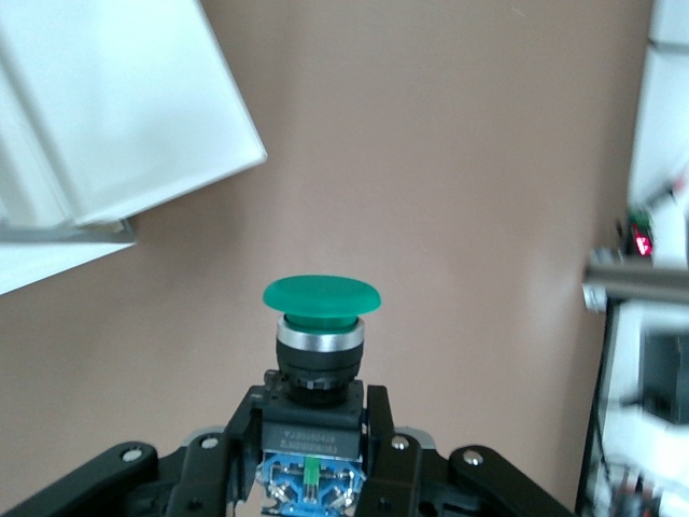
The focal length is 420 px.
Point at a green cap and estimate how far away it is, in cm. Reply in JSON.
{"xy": [321, 296], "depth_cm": 13.0}
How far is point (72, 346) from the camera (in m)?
0.460
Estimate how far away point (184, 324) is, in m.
0.479
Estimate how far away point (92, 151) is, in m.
0.379
